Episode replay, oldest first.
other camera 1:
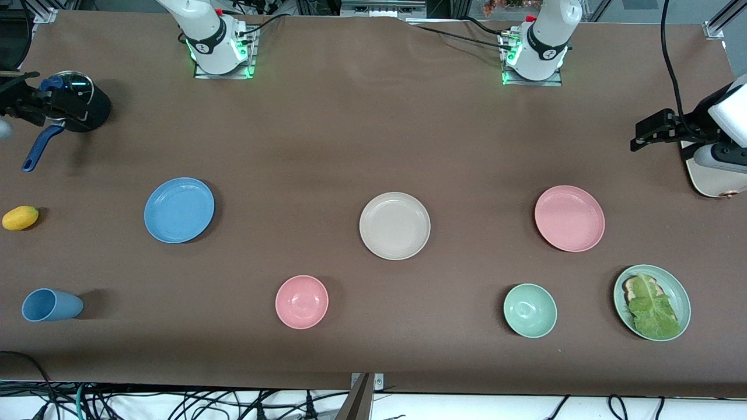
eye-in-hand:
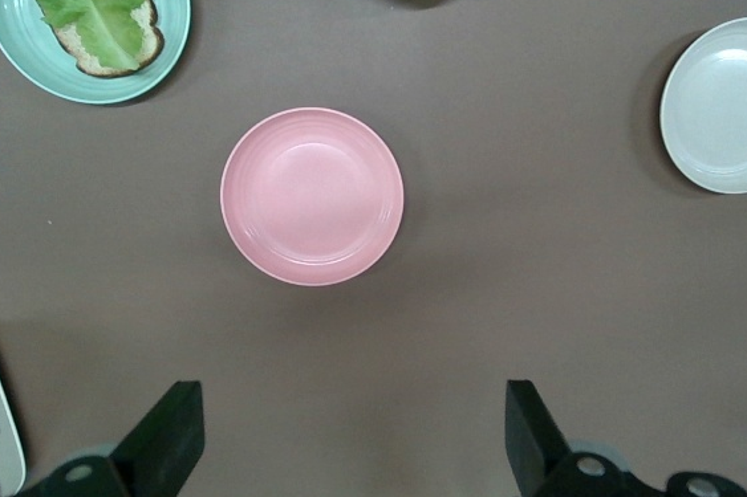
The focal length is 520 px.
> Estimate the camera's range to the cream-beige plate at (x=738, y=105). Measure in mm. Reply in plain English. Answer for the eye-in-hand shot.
The cream-beige plate at (x=738, y=105) has a depth from the camera of 589 mm.
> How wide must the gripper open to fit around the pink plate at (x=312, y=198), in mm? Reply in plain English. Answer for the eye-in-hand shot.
Measured across, the pink plate at (x=312, y=198) comes to 198 mm.
